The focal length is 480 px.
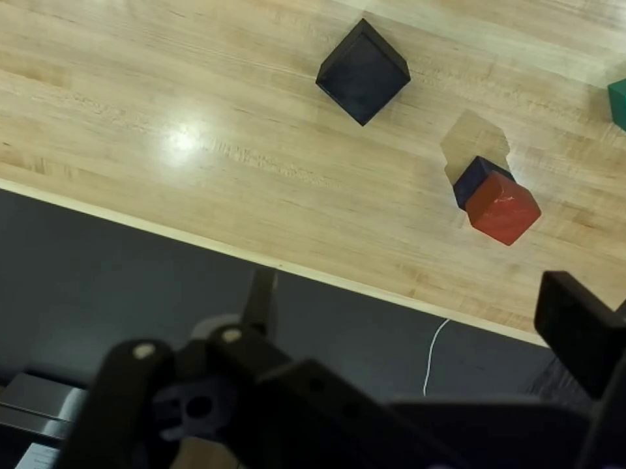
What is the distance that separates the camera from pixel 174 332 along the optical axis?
212.6 cm

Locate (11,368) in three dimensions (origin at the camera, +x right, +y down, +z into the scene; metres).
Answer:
(-1.495, 0.665, 2.399)

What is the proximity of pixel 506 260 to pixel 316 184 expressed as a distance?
0.898 feet

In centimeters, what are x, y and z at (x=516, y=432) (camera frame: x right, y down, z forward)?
(3.7, 3.6, 8.6)

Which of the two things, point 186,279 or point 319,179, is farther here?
point 186,279

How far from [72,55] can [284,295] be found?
4.472 ft

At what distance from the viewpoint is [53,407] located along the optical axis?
2303 millimetres

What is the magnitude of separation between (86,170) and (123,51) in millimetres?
174

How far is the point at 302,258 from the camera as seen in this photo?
2.203 feet

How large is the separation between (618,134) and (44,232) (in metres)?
1.943

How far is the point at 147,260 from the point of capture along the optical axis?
190.3 cm

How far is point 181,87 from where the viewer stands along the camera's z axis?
1.831ft

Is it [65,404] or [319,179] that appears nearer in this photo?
[319,179]

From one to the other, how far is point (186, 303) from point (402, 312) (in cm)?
89.1

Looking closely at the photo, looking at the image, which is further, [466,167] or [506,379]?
[506,379]

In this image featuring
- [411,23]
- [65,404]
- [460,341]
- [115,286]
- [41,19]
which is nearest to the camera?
[411,23]

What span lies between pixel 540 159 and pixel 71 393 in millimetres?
2486

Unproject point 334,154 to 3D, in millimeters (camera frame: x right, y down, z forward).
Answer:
(27, -98, 581)

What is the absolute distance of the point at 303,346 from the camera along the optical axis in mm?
2010

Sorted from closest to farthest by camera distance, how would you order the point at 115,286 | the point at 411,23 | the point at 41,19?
the point at 411,23
the point at 41,19
the point at 115,286

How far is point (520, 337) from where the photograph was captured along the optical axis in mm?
704

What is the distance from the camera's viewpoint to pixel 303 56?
0.522m

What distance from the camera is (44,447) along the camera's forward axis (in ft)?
7.232
